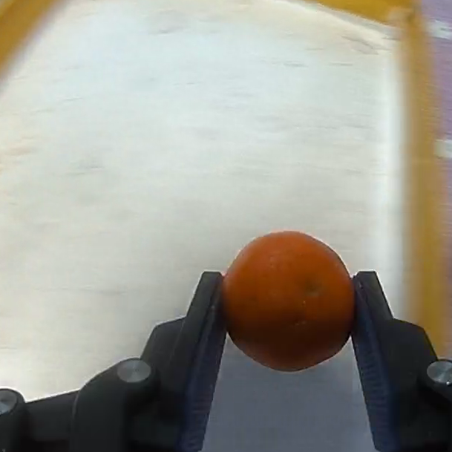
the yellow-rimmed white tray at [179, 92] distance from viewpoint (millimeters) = 240
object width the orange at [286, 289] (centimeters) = 3
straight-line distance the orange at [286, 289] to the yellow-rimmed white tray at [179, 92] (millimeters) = 166
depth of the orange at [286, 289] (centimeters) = 10
